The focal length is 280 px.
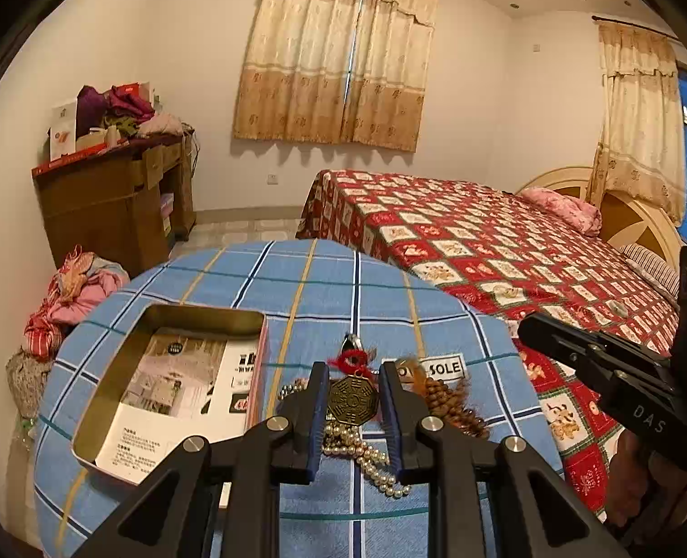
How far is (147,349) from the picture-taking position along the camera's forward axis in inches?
9.92

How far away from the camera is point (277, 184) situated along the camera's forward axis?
2130 millimetres

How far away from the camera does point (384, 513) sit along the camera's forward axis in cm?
14.8

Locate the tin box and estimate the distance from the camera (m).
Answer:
[168, 310], 0.267 m

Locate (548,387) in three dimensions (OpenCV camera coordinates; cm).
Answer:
(26.6, 13.7, 26.8)

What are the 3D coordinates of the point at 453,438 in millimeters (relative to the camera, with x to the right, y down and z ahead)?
(31, 45, 65)

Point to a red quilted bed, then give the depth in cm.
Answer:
(485, 240), 68.6 cm

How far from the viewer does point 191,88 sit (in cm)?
146.3

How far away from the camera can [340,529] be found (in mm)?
136

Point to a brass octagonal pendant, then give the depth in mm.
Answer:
(352,401), 113 mm

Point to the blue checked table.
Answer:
(304,276)

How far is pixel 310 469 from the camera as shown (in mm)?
64

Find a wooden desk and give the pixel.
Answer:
(113,204)

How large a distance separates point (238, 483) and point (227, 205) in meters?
2.337

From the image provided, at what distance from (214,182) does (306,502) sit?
225.6cm

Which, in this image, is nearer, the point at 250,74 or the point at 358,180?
the point at 358,180

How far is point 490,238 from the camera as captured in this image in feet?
2.385

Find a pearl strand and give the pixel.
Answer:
[372,458]

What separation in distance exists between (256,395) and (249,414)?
0.024m

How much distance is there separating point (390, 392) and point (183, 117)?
2293mm

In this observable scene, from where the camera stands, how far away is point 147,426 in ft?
0.584

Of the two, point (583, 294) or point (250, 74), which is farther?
point (250, 74)

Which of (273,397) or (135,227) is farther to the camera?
(135,227)
